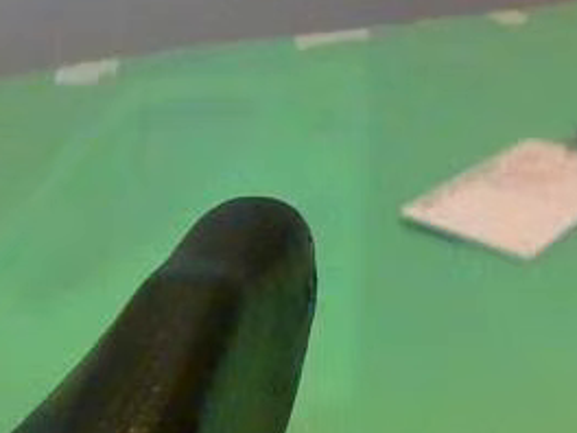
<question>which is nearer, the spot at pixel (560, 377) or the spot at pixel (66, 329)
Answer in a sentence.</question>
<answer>Depth-wise, of the spot at pixel (560, 377) and the spot at pixel (66, 329), the nearer is the spot at pixel (560, 377).</answer>
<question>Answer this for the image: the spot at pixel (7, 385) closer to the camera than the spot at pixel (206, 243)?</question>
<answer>No.</answer>
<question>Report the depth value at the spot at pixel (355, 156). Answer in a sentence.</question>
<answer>In this image, the depth of the spot at pixel (355, 156) is roughly 34.9 cm.</answer>
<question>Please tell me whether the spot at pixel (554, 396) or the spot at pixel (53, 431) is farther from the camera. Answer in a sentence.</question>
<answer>Ranking the spot at pixel (554, 396) and the spot at pixel (53, 431) by depth, the farther comes out as the spot at pixel (554, 396).</answer>
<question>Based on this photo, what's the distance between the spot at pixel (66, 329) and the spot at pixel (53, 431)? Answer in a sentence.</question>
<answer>The segment joining the spot at pixel (66, 329) and the spot at pixel (53, 431) has a length of 20.1 cm.</answer>
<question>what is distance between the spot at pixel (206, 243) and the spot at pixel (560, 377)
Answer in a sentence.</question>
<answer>The distance separating the spot at pixel (206, 243) and the spot at pixel (560, 377) is roughly 14.0 cm.</answer>
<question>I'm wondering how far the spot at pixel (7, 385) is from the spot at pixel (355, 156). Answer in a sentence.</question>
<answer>The spot at pixel (355, 156) and the spot at pixel (7, 385) sit about 15.8 cm from each other.</answer>
